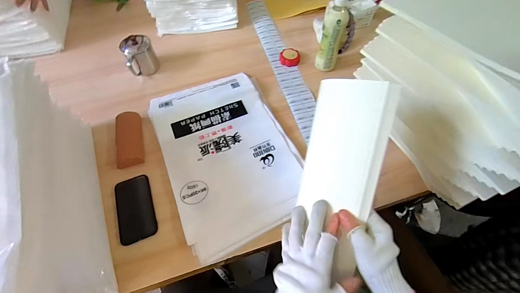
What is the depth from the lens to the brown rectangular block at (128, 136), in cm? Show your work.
Opposite edges: (128, 111), (130, 166)
Actual size across the view ≈ 14.6 cm
Size in the image = √((130 − 128)² + (166 − 111)²) = 55 px
Focal length ≈ 240 px
Depth = focal length × actual size ÷ size in the image = 240 × 14.6 ÷ 55 = 63.7 cm
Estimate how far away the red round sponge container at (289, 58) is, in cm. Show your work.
Opposite edges: (279, 57), (300, 57)
Actual size across the view ≈ 7.2 cm
Size in the image = 300 − 279 = 21 px
Depth = focal length × actual size ÷ size in the image = 240 × 7.2 ÷ 21 = 82.3 cm
